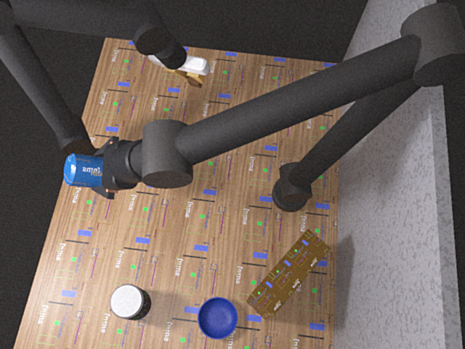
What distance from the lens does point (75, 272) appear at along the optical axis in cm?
102.2

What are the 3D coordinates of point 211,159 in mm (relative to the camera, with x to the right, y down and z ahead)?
(-60, -42, 1139)

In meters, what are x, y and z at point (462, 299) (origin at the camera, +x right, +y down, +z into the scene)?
(0.955, 0.517, 1.697)

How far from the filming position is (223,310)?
3.246 feet

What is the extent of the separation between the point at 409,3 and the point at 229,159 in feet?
1.912

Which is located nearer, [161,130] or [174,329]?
[161,130]

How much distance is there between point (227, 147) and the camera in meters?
0.574

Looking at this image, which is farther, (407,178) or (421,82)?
(407,178)

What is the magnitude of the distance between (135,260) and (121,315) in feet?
0.572

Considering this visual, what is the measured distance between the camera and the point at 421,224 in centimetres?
58.2

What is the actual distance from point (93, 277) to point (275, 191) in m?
0.507

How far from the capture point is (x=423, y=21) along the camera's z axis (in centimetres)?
52.7

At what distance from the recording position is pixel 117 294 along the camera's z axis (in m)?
0.898

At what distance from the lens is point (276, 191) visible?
1.071 meters

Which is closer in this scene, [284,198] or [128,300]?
[128,300]

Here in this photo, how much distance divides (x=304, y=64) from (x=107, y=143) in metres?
0.714

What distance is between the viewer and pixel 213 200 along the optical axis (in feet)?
3.596
